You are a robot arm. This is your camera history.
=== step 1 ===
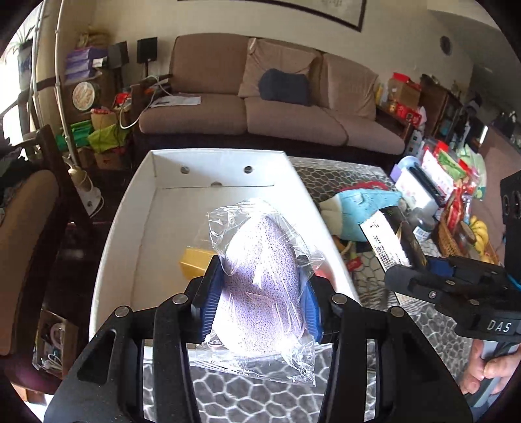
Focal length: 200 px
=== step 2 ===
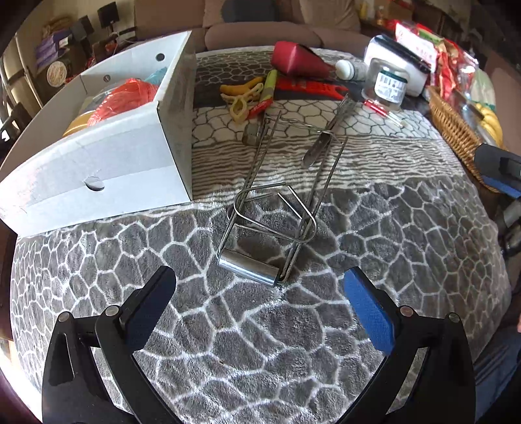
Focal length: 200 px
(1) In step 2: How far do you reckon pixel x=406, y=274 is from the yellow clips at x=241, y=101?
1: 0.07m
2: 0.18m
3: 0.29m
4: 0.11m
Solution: 3
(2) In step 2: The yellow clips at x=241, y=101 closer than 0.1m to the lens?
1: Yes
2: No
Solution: 2
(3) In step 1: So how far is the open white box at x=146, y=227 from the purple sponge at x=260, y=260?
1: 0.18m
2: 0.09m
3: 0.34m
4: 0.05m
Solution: 3
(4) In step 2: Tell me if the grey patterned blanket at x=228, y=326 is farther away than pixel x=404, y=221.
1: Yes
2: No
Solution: 2
